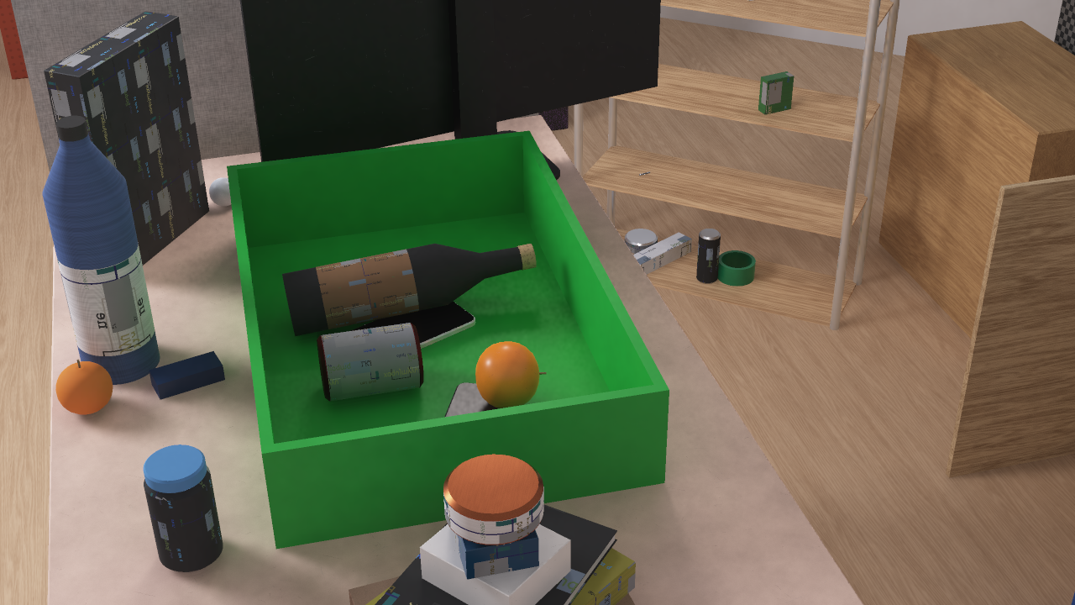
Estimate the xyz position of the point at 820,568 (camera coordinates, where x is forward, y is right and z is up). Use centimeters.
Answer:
(134.7, 27.2, -25.5)

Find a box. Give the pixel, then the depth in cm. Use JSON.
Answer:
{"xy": [139, 121], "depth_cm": 176.1}

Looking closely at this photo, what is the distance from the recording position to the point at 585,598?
1238 mm

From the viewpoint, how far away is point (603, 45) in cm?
202.7

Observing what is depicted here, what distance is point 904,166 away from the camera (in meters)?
3.462

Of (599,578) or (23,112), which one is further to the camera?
(23,112)

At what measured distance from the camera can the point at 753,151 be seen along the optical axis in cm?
411.1

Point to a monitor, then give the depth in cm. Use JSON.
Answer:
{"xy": [434, 66], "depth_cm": 192.1}

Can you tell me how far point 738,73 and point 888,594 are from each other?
2.363m

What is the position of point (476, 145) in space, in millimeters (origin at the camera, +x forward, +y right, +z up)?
(1858, -81, 207)

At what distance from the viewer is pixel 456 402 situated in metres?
1.555

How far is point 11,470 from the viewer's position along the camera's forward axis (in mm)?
2929

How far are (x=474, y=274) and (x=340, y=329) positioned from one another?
6.89 inches

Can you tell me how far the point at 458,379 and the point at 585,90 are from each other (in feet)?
2.033

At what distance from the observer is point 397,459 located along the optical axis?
4.442 feet

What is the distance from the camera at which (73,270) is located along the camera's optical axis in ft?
5.016

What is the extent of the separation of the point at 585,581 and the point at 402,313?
529 millimetres

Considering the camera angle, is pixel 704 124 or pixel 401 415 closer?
pixel 401 415

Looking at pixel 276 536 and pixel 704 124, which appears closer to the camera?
pixel 276 536
